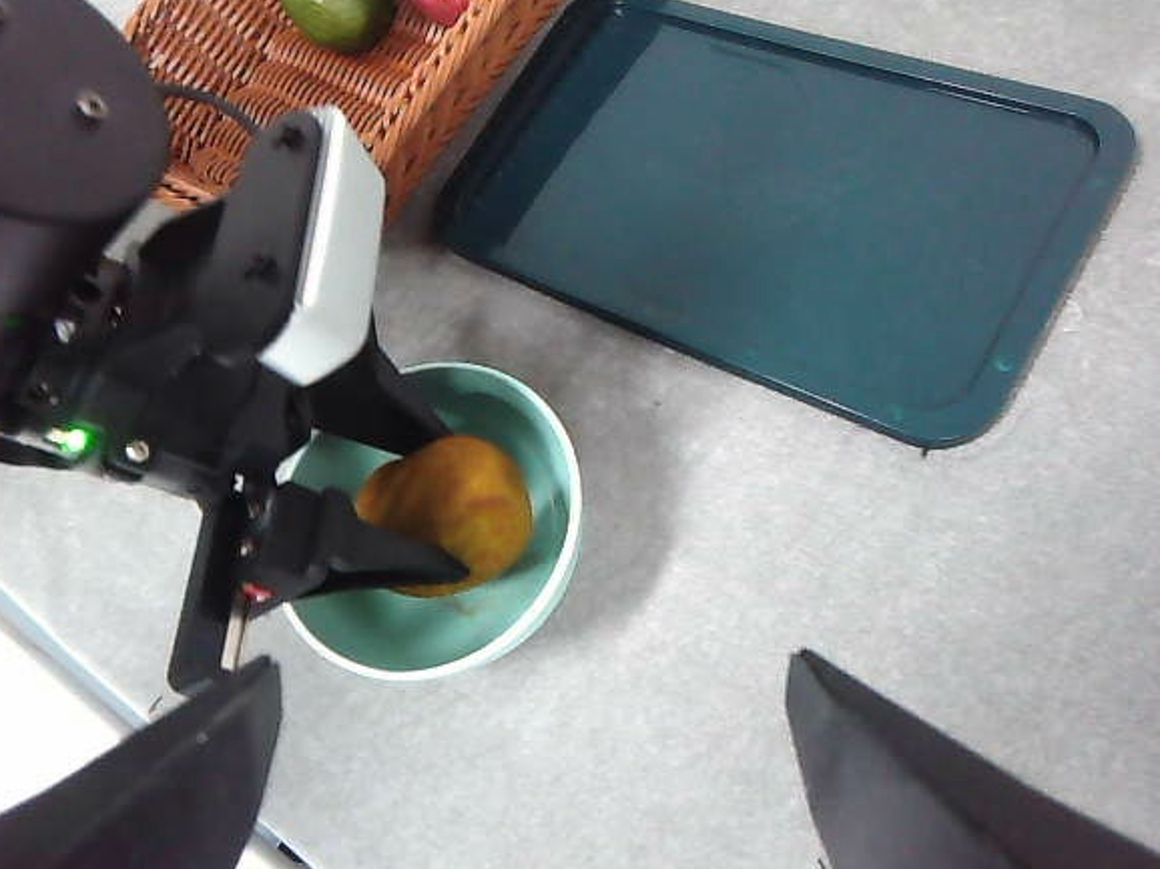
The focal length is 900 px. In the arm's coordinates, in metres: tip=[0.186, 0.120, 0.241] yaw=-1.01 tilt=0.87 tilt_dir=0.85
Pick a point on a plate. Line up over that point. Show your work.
Plate: at (791, 197)
Going straight down, the gripper lands at: (732, 820)
Error right in the picture: about 0.048 m
Error up in the picture: about 0.250 m
Picture right, in the arm's axes = (cos(yaw), sin(yaw)) = (cos(-1.01), sin(-1.01)) = (0.532, -0.847)
Picture up, in the arm's axes = (-sin(yaw), cos(yaw)) = (0.847, 0.532)
Move = error right * picture right + error up * picture up = 0.048 * (0.532, -0.847) + 0.250 * (0.847, 0.532) = (0.237, 0.092) m
New position = tip + move = (0.186, 0.120) + (0.237, 0.092) = (0.423, 0.212) m
Length of the move = sqrt(0.237^2 + 0.092^2) = 0.254 m
Lined up to begin with (within 0.02 m)? 0.254 >= 0.02, so no
